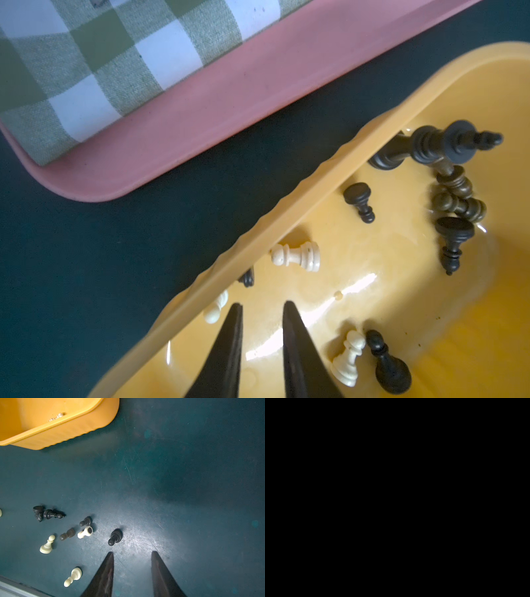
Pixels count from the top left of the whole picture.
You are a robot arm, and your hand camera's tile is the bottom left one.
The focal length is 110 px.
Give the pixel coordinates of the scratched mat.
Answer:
(208, 449)

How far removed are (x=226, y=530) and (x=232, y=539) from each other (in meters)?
0.01

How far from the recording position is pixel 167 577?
2.67 inches

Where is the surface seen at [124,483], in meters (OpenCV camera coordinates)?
(-0.016, -0.024, 0.211)

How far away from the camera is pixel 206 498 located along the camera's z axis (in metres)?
0.19

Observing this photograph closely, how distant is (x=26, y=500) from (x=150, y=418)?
32.5 centimetres

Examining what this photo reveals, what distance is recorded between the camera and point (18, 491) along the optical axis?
263mm

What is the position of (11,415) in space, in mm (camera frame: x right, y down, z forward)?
(-244, -155, 215)

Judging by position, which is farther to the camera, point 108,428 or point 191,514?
point 108,428

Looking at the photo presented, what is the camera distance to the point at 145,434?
200mm

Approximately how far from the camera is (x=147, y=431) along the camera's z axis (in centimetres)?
20.0

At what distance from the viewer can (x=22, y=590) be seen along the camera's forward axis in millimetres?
267

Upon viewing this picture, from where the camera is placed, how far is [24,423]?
23.2cm

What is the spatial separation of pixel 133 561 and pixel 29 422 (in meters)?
0.35

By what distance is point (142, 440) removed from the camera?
7.94 inches

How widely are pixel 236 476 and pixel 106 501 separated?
21.9 centimetres

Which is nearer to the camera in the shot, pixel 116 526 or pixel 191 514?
pixel 191 514
